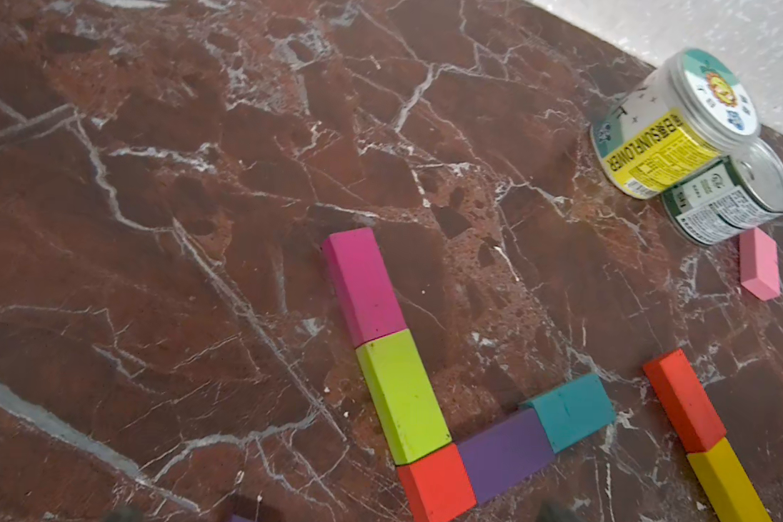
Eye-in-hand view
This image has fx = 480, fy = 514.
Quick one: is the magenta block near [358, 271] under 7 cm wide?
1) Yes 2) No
1
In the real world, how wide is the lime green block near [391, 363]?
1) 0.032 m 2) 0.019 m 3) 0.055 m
1
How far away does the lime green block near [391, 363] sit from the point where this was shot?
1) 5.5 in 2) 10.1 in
2
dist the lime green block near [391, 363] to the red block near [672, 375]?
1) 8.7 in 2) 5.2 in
1
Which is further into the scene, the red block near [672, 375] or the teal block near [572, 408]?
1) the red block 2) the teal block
1
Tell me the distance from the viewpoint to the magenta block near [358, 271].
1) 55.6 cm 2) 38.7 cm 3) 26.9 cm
3
